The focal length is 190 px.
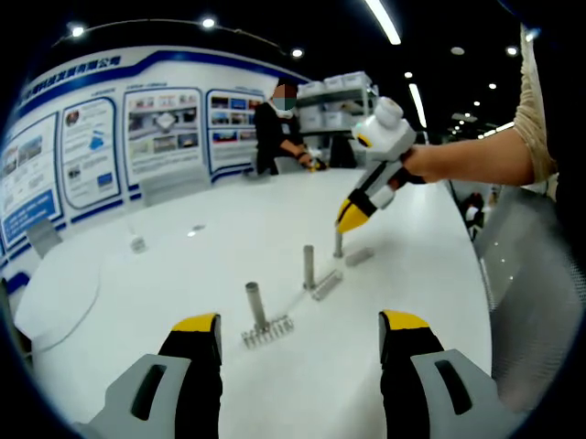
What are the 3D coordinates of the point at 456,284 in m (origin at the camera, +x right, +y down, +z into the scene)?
(0.228, 0.086, 0.197)

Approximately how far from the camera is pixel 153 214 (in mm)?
629

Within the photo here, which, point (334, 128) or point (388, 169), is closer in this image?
point (388, 169)

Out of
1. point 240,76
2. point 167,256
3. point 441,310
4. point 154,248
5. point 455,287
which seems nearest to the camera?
point 441,310

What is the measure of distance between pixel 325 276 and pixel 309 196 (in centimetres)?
48.8

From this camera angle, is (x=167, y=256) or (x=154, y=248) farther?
(x=154, y=248)

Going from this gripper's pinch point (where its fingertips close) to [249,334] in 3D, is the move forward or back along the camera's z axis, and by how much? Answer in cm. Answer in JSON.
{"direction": "forward", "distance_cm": 5.1}

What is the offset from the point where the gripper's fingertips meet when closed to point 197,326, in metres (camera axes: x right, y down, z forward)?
(-0.056, -0.004, -0.033)

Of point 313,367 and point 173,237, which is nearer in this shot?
point 313,367

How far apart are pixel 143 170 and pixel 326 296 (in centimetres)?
212.4

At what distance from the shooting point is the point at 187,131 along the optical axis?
1742 millimetres

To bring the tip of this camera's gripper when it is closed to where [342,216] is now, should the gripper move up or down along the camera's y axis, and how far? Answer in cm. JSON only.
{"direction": "up", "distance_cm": 7.1}

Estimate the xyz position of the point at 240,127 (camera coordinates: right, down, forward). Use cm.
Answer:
(-74.3, -128.4, 228.0)

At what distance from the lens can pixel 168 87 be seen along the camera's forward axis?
4.515 feet

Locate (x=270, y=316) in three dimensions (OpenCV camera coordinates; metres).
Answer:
(-0.028, 0.101, 0.194)

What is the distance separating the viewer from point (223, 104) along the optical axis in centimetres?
198.8

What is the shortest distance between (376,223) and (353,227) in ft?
0.642

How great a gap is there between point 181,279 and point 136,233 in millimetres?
356

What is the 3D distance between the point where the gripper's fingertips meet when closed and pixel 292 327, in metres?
0.078

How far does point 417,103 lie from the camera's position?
305.2 centimetres

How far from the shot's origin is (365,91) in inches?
71.23

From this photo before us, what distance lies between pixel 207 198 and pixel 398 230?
30.53 inches

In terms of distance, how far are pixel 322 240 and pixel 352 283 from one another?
135mm

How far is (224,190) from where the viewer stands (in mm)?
940

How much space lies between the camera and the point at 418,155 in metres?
0.215

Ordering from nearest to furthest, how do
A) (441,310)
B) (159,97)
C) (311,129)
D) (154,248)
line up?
(441,310), (154,248), (159,97), (311,129)

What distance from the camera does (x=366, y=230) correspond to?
39.8 centimetres
